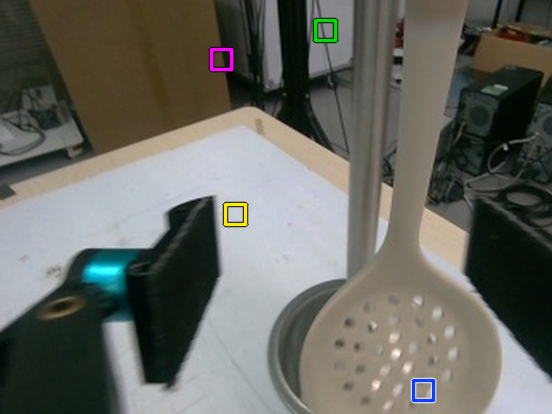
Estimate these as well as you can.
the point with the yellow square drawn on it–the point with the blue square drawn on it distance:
340 millimeters.
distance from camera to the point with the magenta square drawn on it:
1979 millimeters.
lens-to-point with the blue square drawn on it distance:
164 millimeters.
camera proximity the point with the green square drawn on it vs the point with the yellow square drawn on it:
The point with the yellow square drawn on it.
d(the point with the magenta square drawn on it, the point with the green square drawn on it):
727 millimeters.
